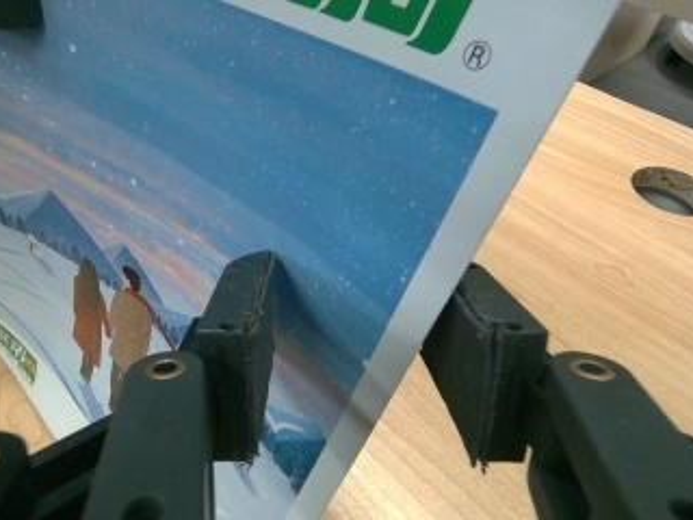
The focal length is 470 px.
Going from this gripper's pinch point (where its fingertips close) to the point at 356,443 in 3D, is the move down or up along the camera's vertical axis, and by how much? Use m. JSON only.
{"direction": "down", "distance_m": 0.031}

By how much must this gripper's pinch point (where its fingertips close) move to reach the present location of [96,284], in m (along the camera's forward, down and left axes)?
(0.038, 0.002, 0.084)

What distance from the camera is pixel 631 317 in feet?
0.83

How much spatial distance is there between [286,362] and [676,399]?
0.21 metres

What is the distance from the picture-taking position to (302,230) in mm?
88

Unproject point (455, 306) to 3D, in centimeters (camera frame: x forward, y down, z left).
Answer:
(8.1, 0.8, -1.8)

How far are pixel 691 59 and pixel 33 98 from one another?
2.01m

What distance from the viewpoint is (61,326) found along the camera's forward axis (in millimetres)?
175

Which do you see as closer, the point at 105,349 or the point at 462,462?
the point at 105,349

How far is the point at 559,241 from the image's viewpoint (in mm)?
288

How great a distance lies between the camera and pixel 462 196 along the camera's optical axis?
0.07 metres

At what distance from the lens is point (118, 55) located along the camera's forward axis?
0.356 feet

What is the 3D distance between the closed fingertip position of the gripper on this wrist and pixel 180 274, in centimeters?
4.1

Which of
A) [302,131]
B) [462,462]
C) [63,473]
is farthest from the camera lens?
[462,462]

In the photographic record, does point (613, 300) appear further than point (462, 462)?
Yes

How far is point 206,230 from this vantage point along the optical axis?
98mm

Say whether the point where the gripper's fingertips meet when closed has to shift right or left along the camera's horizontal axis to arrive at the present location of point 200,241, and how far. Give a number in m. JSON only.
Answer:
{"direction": "left", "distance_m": 0.032}

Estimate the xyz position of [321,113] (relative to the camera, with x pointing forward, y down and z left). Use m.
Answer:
(0.080, -0.025, 0.004)

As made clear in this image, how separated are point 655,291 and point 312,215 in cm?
25.2

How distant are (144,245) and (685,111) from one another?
1846 millimetres

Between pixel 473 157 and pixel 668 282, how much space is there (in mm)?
258

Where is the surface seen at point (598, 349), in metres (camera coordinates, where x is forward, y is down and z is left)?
(0.239, 0.044, -0.123)

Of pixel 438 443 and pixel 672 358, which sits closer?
pixel 438 443

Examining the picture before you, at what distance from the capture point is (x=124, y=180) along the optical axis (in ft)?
0.41

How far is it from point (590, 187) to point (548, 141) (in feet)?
0.17

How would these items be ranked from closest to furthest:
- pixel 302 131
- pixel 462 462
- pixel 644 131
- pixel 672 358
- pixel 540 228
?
pixel 302 131
pixel 462 462
pixel 672 358
pixel 540 228
pixel 644 131

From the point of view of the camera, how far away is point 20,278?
0.18m
